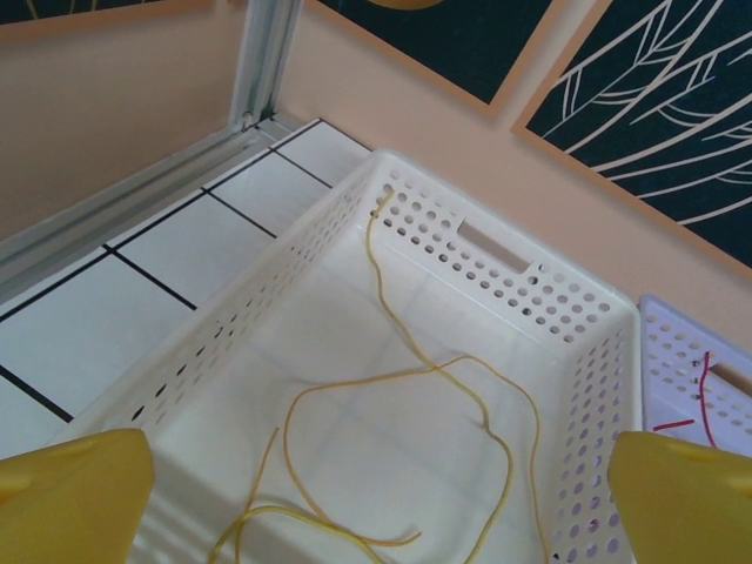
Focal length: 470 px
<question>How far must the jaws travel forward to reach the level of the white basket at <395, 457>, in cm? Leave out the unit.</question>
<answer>15.2</answer>
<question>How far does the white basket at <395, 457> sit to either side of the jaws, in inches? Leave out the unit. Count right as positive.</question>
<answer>0.5</answer>
